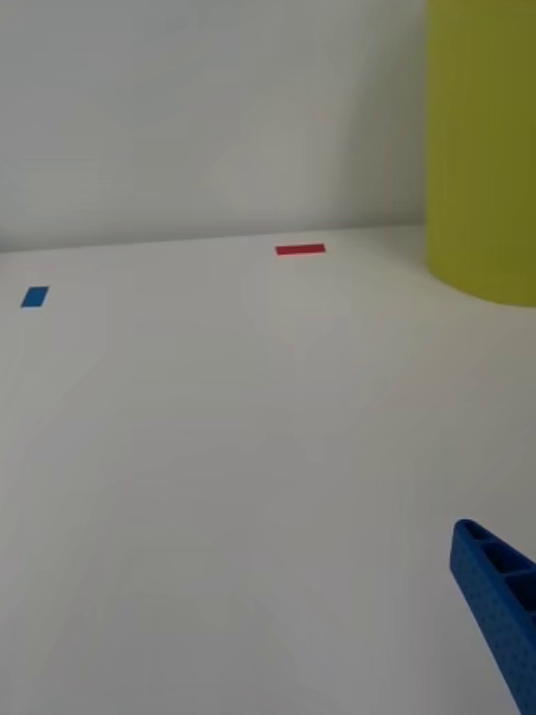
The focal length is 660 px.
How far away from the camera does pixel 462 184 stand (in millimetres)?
500

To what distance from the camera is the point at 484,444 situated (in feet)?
1.290

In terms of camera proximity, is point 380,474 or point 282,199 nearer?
point 380,474

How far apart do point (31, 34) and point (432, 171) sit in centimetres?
36.2

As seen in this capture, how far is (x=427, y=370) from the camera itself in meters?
0.459

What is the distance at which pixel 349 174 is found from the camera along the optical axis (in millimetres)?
658

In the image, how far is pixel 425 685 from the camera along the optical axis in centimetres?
27.0

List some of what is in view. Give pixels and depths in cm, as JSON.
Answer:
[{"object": "green bin", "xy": [518, 135], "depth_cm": 45.3}]

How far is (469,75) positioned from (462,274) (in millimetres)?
153

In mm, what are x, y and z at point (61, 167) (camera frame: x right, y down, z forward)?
(-199, -183, 624)

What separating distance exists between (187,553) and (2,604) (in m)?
0.091

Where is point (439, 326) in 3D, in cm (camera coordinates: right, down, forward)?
(12.7, -2.3, 50.8)

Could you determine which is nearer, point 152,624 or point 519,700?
point 519,700

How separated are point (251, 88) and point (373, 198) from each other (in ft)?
0.535

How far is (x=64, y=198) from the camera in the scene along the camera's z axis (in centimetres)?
64.0

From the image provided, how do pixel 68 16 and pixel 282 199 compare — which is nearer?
pixel 68 16

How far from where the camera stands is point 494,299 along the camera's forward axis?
53.3 centimetres

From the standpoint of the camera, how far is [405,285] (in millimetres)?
565
